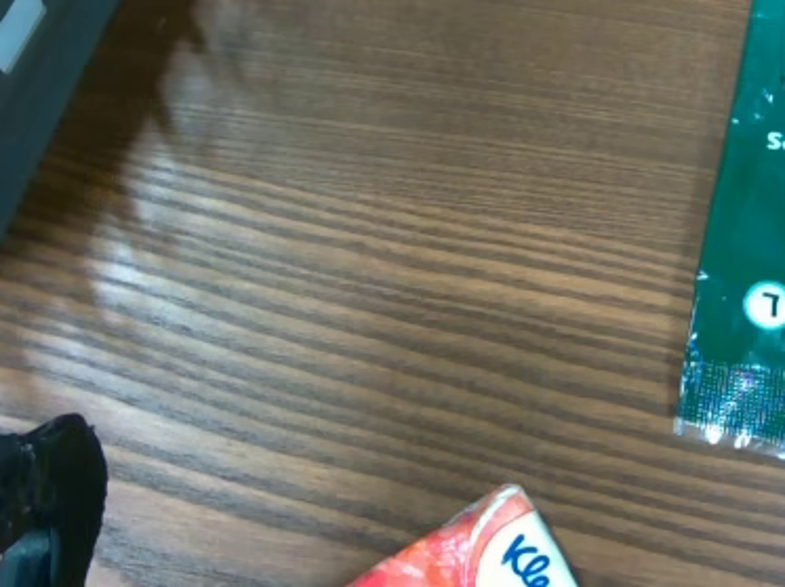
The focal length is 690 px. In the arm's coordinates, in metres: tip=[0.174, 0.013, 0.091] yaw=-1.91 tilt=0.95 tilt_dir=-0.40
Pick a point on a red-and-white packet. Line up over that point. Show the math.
Red-and-white packet: at (495, 548)
Going straight down, the gripper lands at: (452, 510)
Offset right in the image ≈ 0.011 m
Offset up in the image ≈ -0.009 m
Image right, in the arm's axes = (cos(yaw), sin(yaw)) = (cos(-1.91), sin(-1.91)) = (-0.333, -0.943)
Image up, in the arm's axes = (-sin(yaw), cos(yaw)) = (0.943, -0.333)
Move = offset right × image right + offset up × image up = 0.011 × (-0.333, -0.943) + (-0.009) × (0.943, -0.333) = (-0.012, -0.007) m
Target = tip + move = (0.174, 0.013) + (-0.012, -0.007) = (0.162, 0.006) m
Length of the move = √((-0.012)² + (-0.007)²) = 0.014 m
Lined up already (within 0.02 m)? 0.014 < 0.02, so yes
